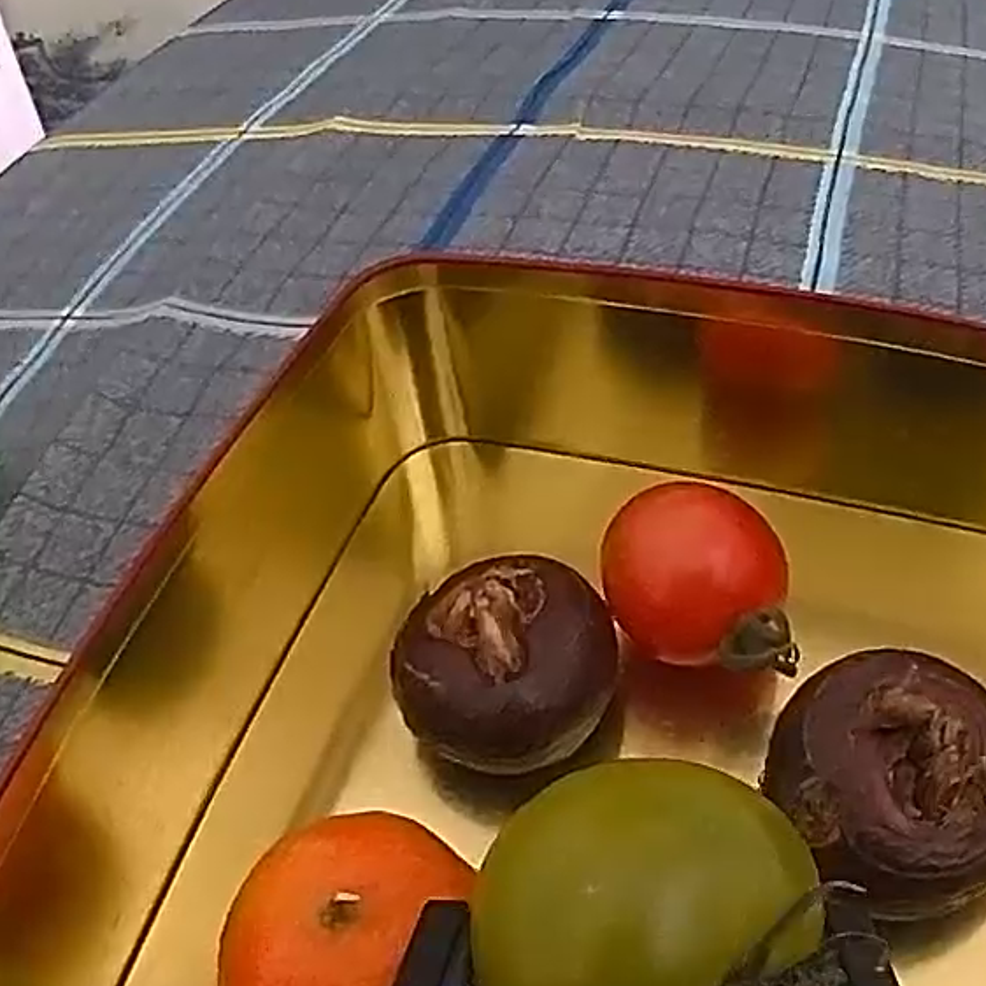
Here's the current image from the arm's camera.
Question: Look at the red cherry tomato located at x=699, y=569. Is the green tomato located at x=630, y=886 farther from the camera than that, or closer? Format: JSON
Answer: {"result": "closer"}

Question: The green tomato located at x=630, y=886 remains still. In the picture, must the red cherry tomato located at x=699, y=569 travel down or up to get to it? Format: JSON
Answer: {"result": "down"}

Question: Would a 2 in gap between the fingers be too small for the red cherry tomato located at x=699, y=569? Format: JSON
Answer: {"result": false}

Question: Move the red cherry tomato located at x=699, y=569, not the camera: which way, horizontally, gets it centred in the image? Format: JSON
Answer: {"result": "left"}

